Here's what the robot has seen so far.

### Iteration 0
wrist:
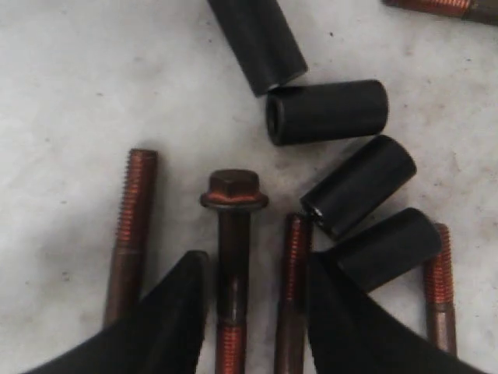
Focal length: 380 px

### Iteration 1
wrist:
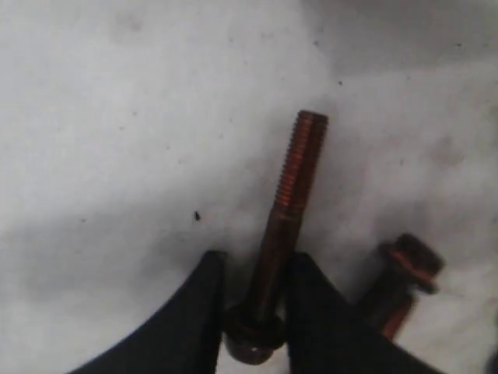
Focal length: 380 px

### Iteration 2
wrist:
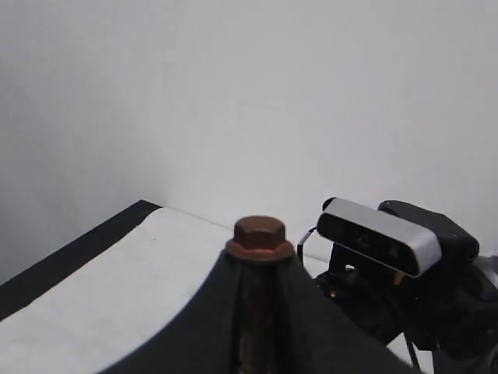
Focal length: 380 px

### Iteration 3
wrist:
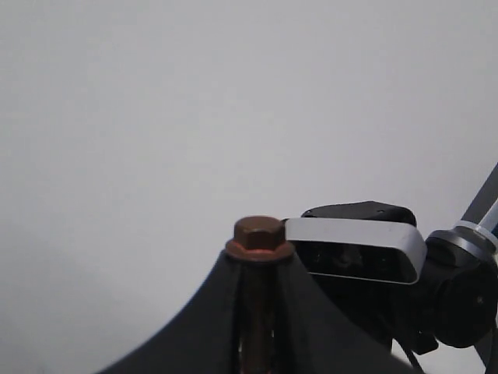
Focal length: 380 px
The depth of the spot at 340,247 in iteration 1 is 4.9 inches.
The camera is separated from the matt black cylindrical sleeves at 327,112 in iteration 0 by 4.0 inches.
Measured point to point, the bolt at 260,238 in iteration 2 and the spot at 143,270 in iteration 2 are 23.9 inches apart.
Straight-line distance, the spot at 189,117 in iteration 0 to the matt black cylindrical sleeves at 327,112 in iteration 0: 1.6 inches.
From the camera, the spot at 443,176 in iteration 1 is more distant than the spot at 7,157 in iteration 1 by 0.9 inches.
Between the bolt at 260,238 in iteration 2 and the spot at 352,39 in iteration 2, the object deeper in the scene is the spot at 352,39 in iteration 2.
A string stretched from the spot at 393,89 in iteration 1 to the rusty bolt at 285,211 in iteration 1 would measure 1.9 inches.
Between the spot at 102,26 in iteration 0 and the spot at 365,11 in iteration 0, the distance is 3.1 inches.
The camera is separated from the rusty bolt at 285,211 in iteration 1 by 4.1 inches.
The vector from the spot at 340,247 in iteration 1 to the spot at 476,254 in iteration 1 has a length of 1.9 inches.
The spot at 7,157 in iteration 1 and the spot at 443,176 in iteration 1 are 5.0 inches apart.
